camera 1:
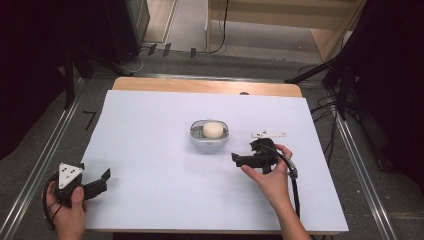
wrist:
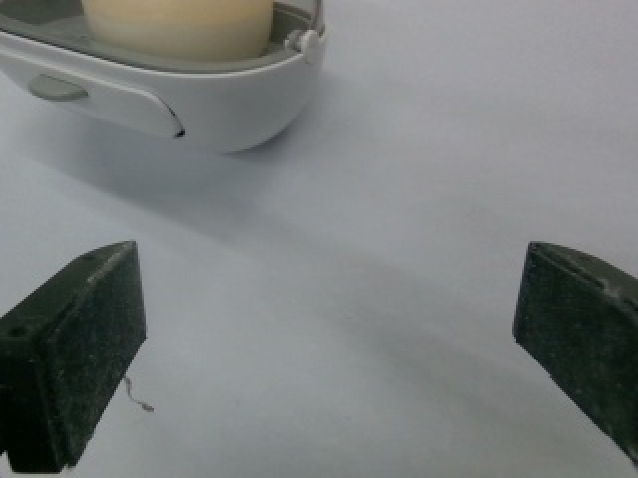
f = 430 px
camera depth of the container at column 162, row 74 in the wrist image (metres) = 0.12
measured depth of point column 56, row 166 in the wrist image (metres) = 0.19
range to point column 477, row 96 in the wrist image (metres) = 0.17
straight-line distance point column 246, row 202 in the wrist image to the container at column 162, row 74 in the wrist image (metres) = 0.06
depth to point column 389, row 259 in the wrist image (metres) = 0.15
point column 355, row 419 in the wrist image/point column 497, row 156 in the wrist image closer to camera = point column 355, row 419 in the wrist image
